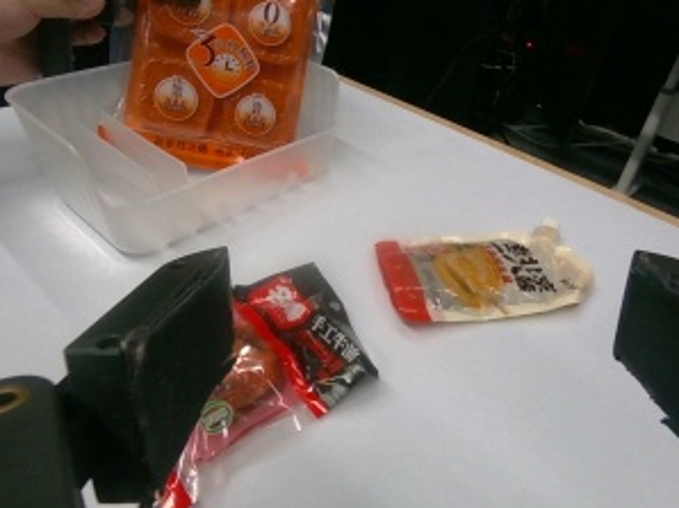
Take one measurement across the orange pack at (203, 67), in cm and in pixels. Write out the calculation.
Real size ≈ 14.4 cm
Edges: (133, 58), (302, 81)
Apparent size = √((302 − 133)² + (81 − 58)²) = 171 px
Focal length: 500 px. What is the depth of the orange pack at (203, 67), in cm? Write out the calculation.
Depth = focal length × real size ÷ apparent size = 500 × 14.4 ÷ 171 = 42.1 cm
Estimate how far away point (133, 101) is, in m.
0.42
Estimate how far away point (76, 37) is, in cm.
37.5
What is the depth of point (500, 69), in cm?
190.1
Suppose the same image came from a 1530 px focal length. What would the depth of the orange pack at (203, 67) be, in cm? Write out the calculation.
Depth = focal length × real size ÷ apparent size = 1530 × 14.4 ÷ 171 = 128.8 cm
